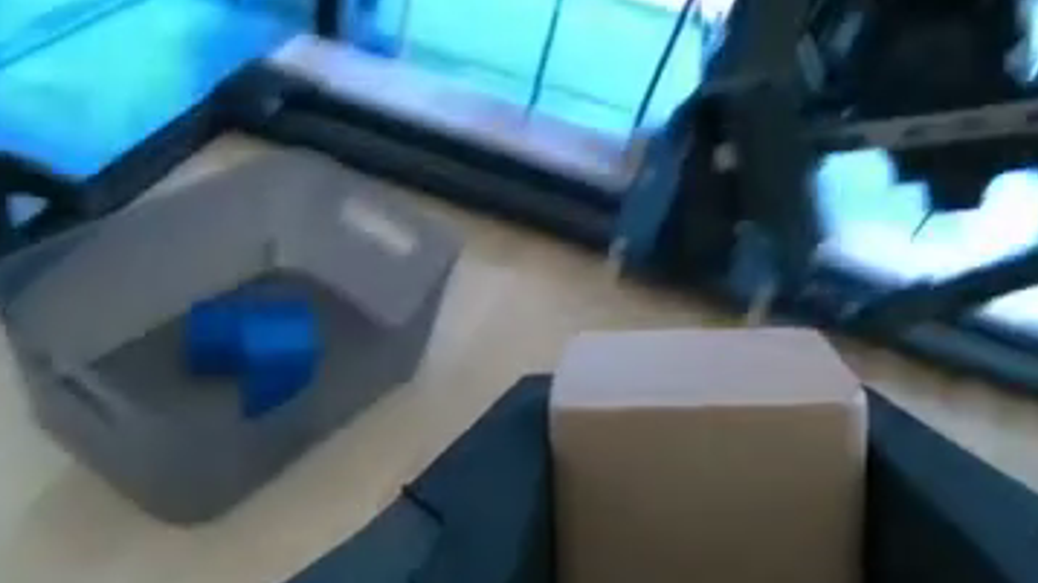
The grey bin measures 229 mm across.
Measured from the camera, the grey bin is 600 mm away.
